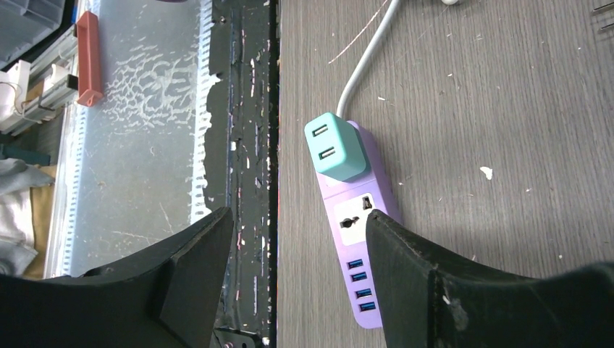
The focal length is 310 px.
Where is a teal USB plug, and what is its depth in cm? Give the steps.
Position in the image: (333, 141)
Endpoints: (324, 114), (345, 179)
Apparent size = √((345 − 324)² + (179 − 114)²) = 68 px
Physical size ≈ 4.9 cm
Depth = focal length × physical size ÷ apparent size = 310 × 4.9 ÷ 68 = 22.3 cm
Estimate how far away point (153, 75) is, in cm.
49.5
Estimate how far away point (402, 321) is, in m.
0.09
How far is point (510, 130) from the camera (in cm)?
22.0
